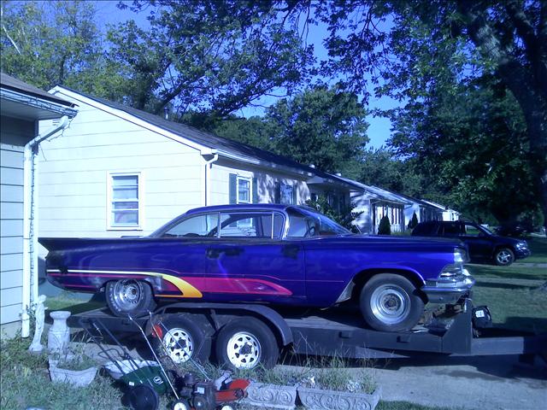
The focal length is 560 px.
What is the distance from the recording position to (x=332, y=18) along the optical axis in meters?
14.7

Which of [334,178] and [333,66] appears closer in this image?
[333,66]

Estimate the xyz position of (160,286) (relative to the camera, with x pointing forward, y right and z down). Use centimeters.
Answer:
(705, -143, 103)

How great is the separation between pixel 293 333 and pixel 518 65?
8530 mm

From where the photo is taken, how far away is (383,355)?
620 cm

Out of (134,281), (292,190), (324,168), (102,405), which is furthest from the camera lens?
(324,168)

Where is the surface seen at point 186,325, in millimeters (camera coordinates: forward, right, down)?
(6746, -1048, 1451)

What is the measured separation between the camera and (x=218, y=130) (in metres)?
34.3

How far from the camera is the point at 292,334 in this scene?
6.45 metres

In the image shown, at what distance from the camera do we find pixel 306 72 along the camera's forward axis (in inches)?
781

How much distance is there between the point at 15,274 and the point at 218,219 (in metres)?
2.60

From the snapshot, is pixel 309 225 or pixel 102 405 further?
pixel 309 225

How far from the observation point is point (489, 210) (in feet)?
159

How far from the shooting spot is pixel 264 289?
262 inches

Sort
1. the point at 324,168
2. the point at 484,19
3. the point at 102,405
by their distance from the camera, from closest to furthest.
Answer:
the point at 102,405
the point at 484,19
the point at 324,168

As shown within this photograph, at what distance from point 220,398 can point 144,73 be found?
21.6m

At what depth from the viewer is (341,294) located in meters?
6.43

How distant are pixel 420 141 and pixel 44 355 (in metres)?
21.6

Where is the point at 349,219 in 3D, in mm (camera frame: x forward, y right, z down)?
(18406, 2494, 465)

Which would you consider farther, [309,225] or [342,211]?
[342,211]

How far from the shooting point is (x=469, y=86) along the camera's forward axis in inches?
488

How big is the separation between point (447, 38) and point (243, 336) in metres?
7.85

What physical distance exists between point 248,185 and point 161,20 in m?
9.50
